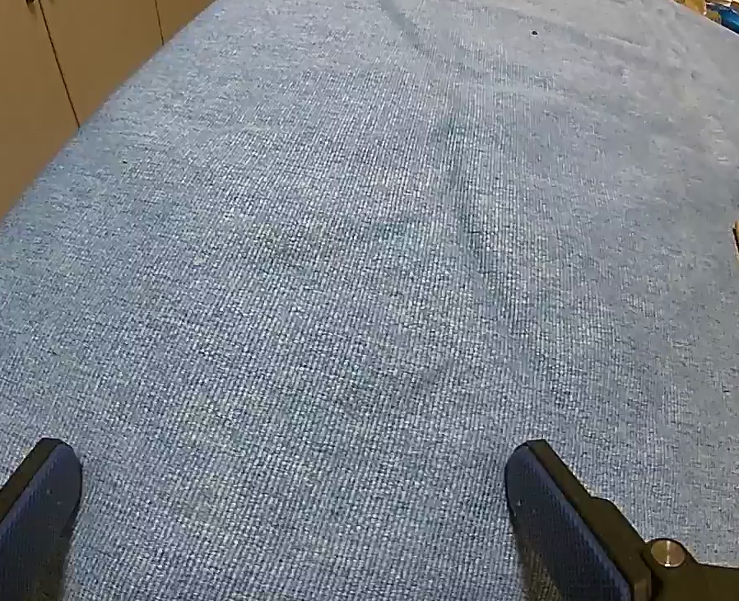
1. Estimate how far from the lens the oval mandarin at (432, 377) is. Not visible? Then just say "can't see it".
can't see it
2. How far back from the lens is the blue tablecloth at (341, 242)? Not visible? Then just say "can't see it".
Around 150 mm
3. Need depth of point (360, 290) from the camera.
Around 140 mm
4. Would you say point (46, 319) lies more than 300 mm from where the camera is? (yes/no)
No
